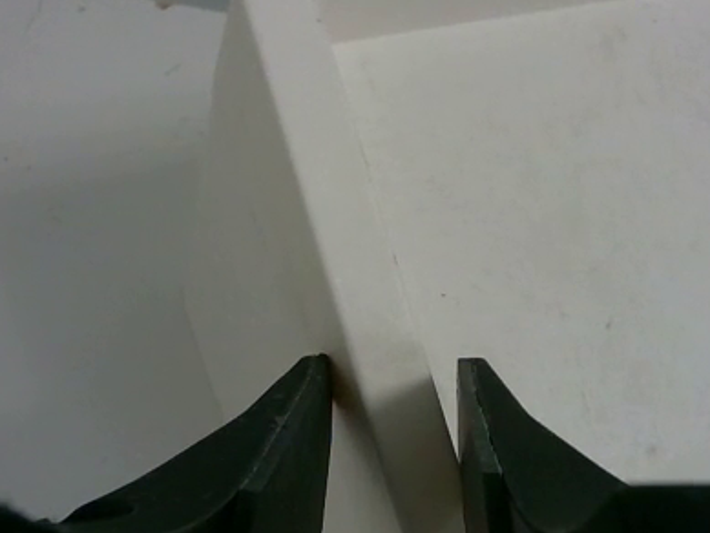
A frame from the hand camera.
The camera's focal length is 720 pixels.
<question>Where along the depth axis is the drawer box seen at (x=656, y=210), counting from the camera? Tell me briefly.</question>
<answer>Depth: 0.193 m.</answer>
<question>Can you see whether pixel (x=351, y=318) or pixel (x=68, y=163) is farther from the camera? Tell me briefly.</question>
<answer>That's pixel (x=68, y=163).</answer>
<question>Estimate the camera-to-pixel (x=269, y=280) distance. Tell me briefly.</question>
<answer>Around 0.155 m.</answer>
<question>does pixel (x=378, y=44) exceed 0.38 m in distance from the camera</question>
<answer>no</answer>
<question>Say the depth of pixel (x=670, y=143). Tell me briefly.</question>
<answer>Roughly 0.199 m.</answer>
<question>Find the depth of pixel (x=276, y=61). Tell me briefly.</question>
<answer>I'd say 0.129 m.</answer>
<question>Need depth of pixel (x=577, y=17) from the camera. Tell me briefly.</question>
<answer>Maybe 0.198 m.</answer>
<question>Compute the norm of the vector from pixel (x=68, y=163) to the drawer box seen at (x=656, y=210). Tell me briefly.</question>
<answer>Just about 0.306 m.</answer>
